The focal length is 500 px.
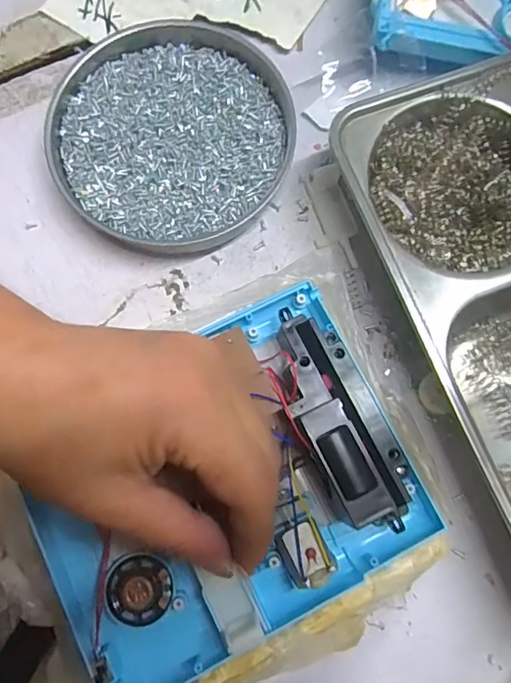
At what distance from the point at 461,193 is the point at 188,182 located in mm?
150

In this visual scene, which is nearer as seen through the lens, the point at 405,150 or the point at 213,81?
the point at 405,150

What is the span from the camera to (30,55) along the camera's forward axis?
1.026ft

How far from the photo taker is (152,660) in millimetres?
211

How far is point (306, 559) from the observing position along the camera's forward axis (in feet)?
0.69

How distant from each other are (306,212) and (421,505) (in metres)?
0.17

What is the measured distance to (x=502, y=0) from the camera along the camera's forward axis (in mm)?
303

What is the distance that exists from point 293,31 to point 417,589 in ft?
1.09

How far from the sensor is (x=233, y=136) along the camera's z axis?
296mm

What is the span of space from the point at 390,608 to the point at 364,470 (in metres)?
0.10

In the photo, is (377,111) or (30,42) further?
(30,42)

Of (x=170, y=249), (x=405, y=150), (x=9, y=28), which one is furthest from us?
(x=9, y=28)

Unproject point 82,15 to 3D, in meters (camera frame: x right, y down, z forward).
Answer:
(-0.109, -0.204, 0.316)

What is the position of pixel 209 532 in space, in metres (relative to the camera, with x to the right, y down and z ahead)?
(-0.017, 0.071, 0.182)

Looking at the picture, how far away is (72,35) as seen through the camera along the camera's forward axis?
315 mm

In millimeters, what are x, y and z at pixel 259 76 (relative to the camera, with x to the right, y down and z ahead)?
(2, -158, 299)

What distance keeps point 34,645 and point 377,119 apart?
14.28 inches

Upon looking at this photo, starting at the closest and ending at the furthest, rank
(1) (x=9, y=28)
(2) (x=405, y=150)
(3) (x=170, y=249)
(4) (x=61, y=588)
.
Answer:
(4) (x=61, y=588) < (2) (x=405, y=150) < (3) (x=170, y=249) < (1) (x=9, y=28)

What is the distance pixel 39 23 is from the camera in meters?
0.32

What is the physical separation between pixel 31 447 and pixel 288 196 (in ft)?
0.68

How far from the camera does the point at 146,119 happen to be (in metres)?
0.30

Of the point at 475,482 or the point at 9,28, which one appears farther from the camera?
the point at 9,28

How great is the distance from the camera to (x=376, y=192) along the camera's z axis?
0.26 meters
